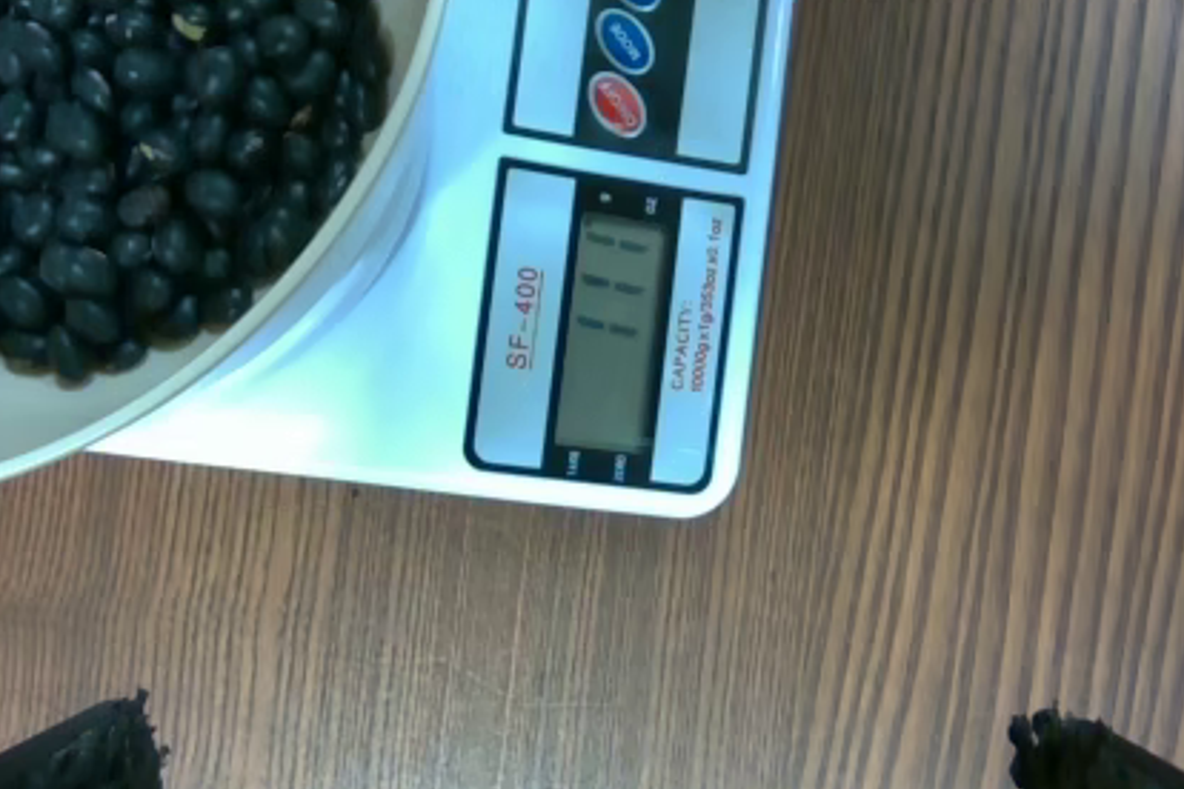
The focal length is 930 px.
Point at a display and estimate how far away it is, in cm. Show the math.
Pixel: (604, 393)
Edge pixels: (603, 451), (625, 218)
Apparent size = sqrt((625 - 603)^2 + (451 - 218)^2) = 234 px
True size: about 5.2 cm
Distance from the camera = focal length * true size / apparent size = 930 * 5.2 / 234 = 20.7 cm
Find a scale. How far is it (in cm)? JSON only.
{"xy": [516, 364], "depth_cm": 20.1}
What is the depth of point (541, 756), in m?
0.222
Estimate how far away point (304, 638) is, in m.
0.219
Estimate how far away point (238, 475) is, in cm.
21.8
